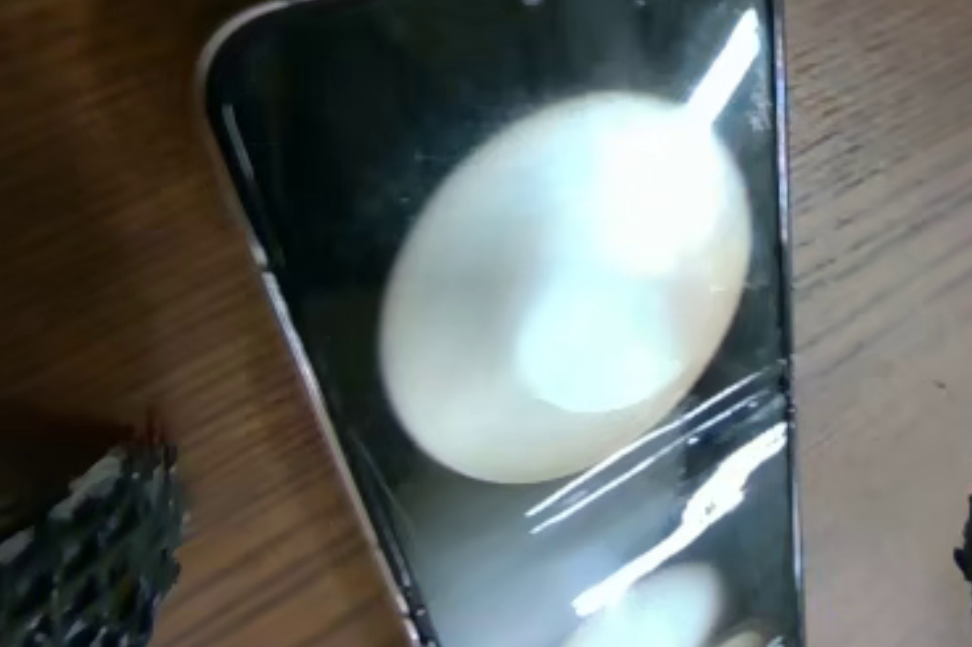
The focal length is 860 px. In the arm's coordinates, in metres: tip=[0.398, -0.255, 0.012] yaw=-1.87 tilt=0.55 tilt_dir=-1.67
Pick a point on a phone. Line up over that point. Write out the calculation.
Phone: at (492, 109)
Going straight down, the gripper lands at: (505, 420)
Offset right in the picture: about -0.001 m
Offset up in the picture: about 0.041 m
Picture right, in the arm's axes = (cos(yaw), sin(yaw)) = (cos(-1.87), sin(-1.87)) = (-0.295, -0.956)
Picture up, in the arm's axes = (-sin(yaw), cos(yaw)) = (0.956, -0.295)
Move = offset right * picture right + offset up * picture up = -0.001 * (-0.295, -0.956) + 0.041 * (0.956, -0.295) = (0.039, -0.011) m
New position = tip + move = (0.398, -0.255) + (0.039, -0.011) = (0.437, -0.266) m
Length of the move = sqrt(0.039^2 + (-0.011)^2) = 0.041 m
Lined up before moving (within 0.02 m)? 0.041 >= 0.02, so no
